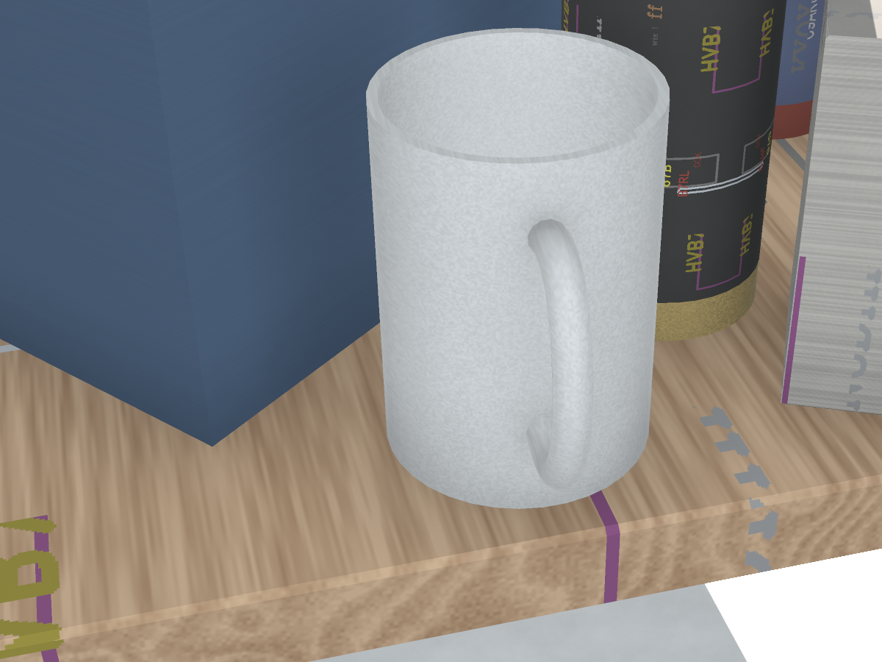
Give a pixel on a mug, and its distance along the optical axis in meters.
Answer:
(494, 248), 0.384 meters

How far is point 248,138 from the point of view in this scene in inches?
16.78

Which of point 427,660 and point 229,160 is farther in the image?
point 427,660

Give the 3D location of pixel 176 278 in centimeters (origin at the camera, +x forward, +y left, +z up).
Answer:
(42.9, 7.4, 1.5)

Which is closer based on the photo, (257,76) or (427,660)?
(257,76)

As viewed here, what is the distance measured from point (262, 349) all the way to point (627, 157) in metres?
0.140

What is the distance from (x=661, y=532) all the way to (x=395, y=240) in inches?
4.43

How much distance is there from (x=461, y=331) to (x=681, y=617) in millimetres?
1150

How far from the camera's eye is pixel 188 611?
40.5 centimetres

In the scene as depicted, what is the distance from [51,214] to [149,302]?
42mm

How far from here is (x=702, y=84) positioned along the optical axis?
17.55 inches

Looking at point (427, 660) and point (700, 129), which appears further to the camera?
point (427, 660)

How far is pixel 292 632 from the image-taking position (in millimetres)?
418

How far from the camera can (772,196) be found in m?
0.572

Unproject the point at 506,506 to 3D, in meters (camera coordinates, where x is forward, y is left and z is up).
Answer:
(0.433, -0.019, -0.050)

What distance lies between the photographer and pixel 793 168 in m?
0.588

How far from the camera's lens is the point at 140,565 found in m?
0.419

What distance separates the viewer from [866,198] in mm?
423
